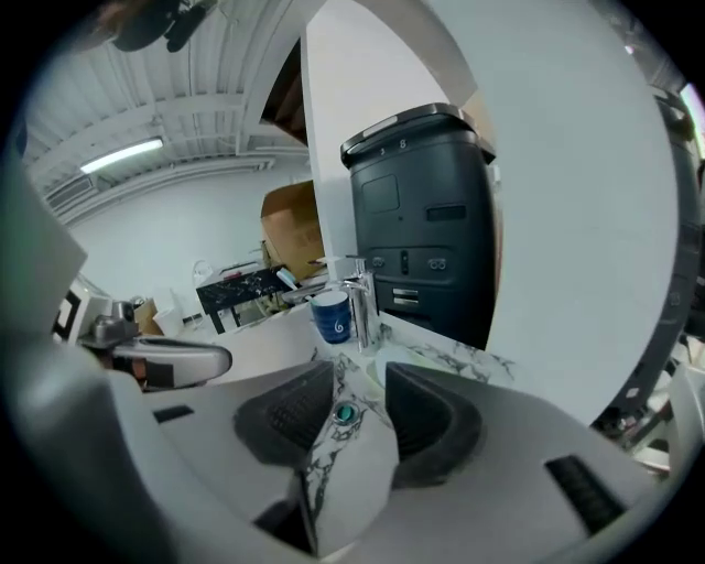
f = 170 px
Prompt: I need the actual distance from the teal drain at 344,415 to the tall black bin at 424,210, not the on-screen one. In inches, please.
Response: ~23.1 inches

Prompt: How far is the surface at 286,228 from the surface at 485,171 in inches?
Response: Just about 40.5 inches.

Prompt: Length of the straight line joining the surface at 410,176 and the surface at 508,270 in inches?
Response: Close to 17.8 inches.

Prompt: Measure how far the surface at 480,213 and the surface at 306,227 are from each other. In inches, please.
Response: Roughly 37.7 inches.

